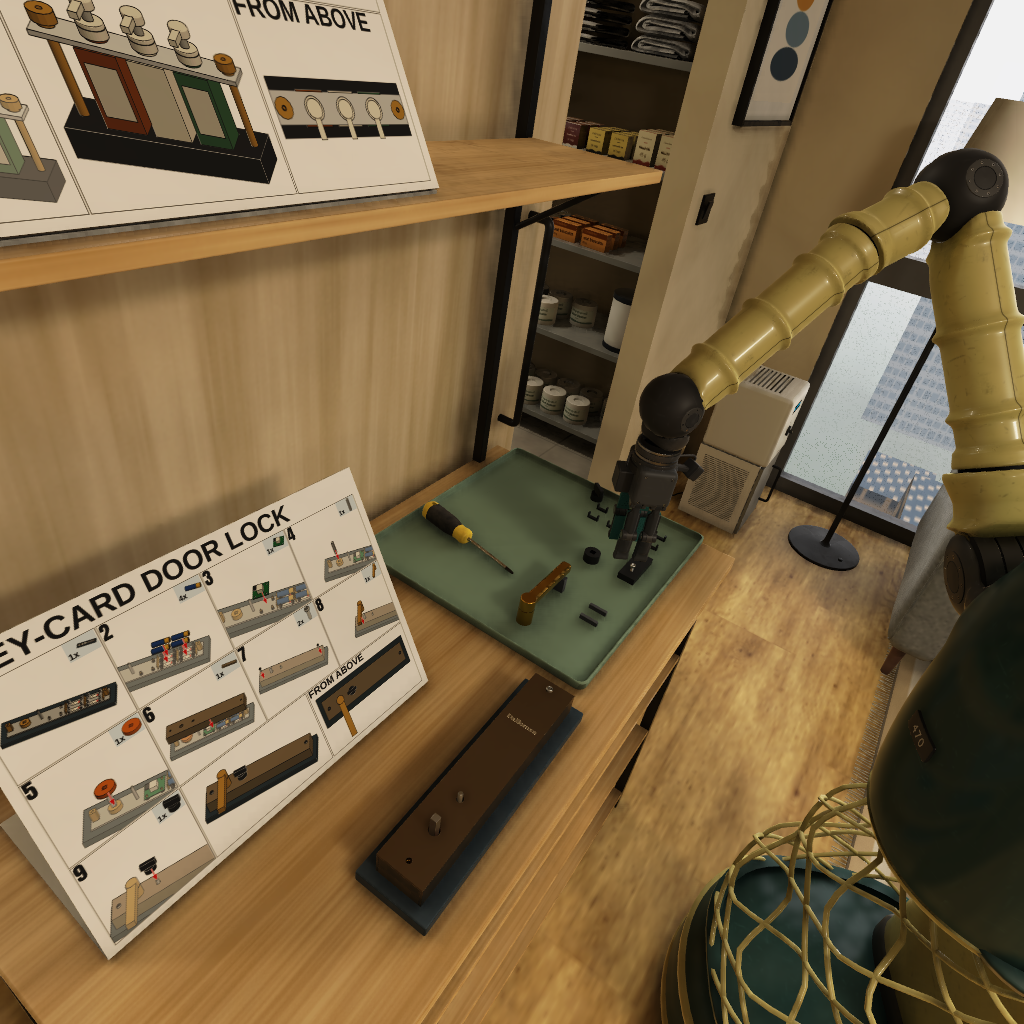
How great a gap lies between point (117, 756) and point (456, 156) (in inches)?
28.34

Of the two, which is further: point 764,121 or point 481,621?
point 764,121

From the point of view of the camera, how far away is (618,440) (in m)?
2.423

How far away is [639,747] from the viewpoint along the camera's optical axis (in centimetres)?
153.4

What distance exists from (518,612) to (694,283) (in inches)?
67.22

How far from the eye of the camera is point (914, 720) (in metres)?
0.846

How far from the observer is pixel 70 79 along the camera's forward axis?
1.254 ft

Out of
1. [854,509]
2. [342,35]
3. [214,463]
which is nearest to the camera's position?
[342,35]

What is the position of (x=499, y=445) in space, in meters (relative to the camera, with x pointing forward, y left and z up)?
(1.478, 0.027, 0.144)

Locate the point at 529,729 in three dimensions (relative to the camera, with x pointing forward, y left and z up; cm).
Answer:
(80.0, -2.1, -25.6)

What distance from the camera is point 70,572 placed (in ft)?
2.443

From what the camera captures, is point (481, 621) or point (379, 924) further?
point (481, 621)

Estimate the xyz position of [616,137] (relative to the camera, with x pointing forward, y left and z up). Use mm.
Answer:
(2415, -371, 1329)

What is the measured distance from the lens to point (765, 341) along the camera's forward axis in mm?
885

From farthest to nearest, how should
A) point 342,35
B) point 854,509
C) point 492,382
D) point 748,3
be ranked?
1. point 854,509
2. point 748,3
3. point 492,382
4. point 342,35

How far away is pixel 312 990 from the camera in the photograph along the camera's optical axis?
60.2cm

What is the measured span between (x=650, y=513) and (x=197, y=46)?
74.5 cm

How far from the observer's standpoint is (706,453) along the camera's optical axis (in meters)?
2.636

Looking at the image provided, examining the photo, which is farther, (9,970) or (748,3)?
(748,3)

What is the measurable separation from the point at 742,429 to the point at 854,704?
1013mm

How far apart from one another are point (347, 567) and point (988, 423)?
84.8cm

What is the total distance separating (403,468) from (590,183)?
58.3 cm

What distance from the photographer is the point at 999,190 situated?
87.2 centimetres
